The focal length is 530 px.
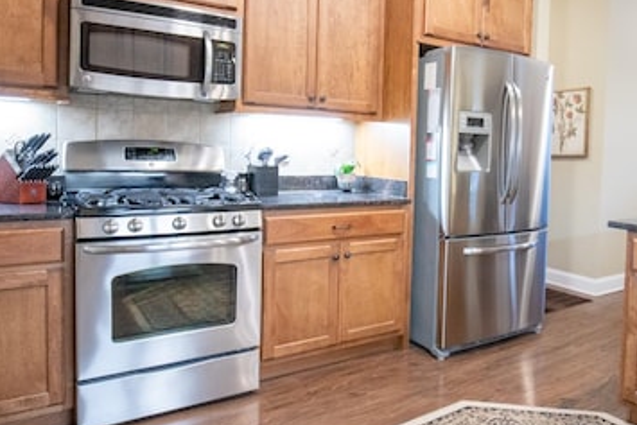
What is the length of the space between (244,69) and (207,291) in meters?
1.17

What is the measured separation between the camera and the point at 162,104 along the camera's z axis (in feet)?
9.72

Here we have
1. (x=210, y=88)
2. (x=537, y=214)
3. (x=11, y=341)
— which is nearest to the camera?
(x=11, y=341)

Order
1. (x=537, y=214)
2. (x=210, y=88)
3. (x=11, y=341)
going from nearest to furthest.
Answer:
(x=11, y=341) < (x=210, y=88) < (x=537, y=214)

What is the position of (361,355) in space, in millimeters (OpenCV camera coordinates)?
(267, 818, 3105)

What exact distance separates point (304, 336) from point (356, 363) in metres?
0.39

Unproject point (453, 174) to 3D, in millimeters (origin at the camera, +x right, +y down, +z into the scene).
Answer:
(772, -214, 2913)

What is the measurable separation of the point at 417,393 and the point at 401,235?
0.87m

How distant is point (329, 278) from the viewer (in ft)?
9.48

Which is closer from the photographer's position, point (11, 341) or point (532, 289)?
point (11, 341)

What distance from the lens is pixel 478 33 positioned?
3.17 metres

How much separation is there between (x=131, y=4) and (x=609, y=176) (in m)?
3.82

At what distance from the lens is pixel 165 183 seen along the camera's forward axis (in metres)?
2.93

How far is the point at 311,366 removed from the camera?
2951 millimetres

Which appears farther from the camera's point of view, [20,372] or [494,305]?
[494,305]

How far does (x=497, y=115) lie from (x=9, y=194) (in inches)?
97.1

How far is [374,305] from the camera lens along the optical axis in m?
3.04

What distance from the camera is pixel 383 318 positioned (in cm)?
308

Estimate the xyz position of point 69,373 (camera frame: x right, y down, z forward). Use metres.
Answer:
(-0.99, 0.65, 2.38)

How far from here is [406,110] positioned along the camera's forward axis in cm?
306

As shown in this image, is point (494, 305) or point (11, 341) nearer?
point (11, 341)

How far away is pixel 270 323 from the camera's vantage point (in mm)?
2755

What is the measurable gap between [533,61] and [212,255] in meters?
2.17
